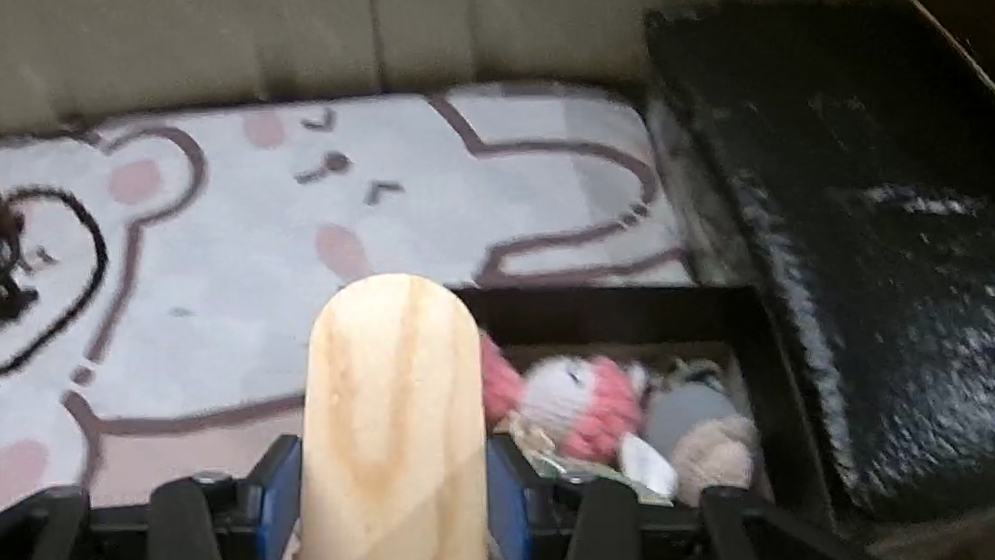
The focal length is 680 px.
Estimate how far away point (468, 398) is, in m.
0.12
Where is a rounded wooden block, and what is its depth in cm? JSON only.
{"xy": [392, 511], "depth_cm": 11.2}
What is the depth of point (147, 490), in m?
0.31
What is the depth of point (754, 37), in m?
0.39
